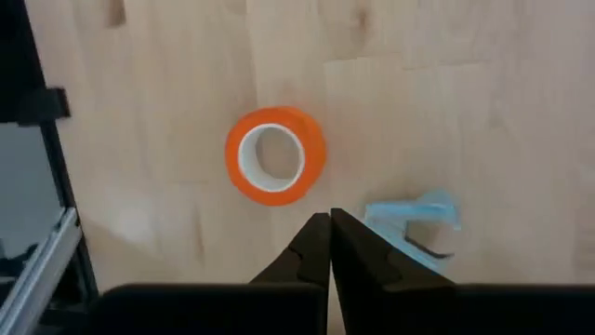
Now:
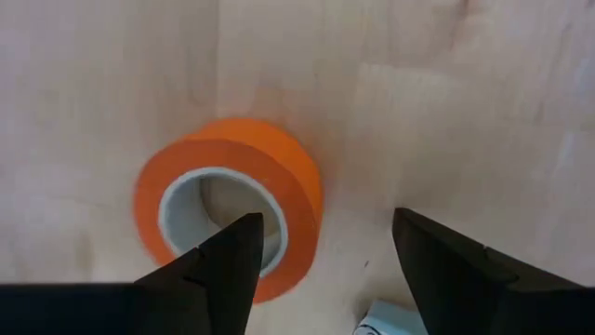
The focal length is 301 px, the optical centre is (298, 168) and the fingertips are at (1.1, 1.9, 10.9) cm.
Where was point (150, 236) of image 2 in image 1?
[234, 173]
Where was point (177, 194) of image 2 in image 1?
[246, 143]
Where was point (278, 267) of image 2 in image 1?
[300, 177]
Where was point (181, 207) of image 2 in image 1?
[248, 157]
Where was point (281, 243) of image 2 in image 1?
[300, 164]
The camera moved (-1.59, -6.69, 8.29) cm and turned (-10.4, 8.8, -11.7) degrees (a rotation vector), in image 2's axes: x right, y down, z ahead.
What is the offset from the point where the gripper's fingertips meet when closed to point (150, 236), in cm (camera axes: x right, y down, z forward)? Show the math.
In image 1: (234, 173)
Lens distortion: small
Corrected for the turn = (234, 173) rotated by (10.4, -8.8, 11.7) degrees = (188, 98)
Parallax in y = 98 - 236 = -138 px
Pixels from centre = 98 - 168 = -70 px
Depth = (focal length * move down - pixels from centre * move ahead) / parallax = (301 * (-6.69) - (-70) * 8.29) / (-138) = (-2013.69 - (-580.3)) / (-138) = -1433.39 / (-138) = 10.4 cm
Right of the camera = (x - centre x) * depth / focal length = (150 - 298) * 10.4 / 301 = -5.1 cm
Down from the camera = (y - centre y) * depth / focal length = (236 - 168) * 10.4 / 301 = 2.3 cm
Offset = (right, down, depth) - fingertips = (-5.1, 2.3, 10.4) - (1.1, 1.9, 10.9) = (-6.2, 0.4, -0.5) cm
Between the fingers? no
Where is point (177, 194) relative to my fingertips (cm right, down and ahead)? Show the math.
In image 1: (246, 143)
Lens distortion: small
Corrected for the turn = (246, 143) rotated by (10.4, -8.8, 11.7) degrees = (207, 69)
Parallax in y = 69 - 194 = -125 px
Pixels from centre = 69 - 168 = -99 px
Depth = (focal length * move down - pixels from centre * move ahead) / parallax = (301 * (-6.69) - (-99) * 8.29) / (-125) = (-2013.69 - (-820.71)) / (-125) = -1192.98 / (-125) = 9.5 cm
Right of the camera = (x - centre x) * depth / focal length = (177 - 298) * 9.5 / 301 = -3.8 cm
Down from the camera = (y - centre y) * depth / focal length = (194 - 168) * 9.5 / 301 = 0.8 cm
Offset = (right, down, depth) - fingertips = (-3.8, 0.8, 9.5) - (1.1, 1.9, 10.9) = (-4.9, -1.1, -1.4) cm
Between the fingers? maybe
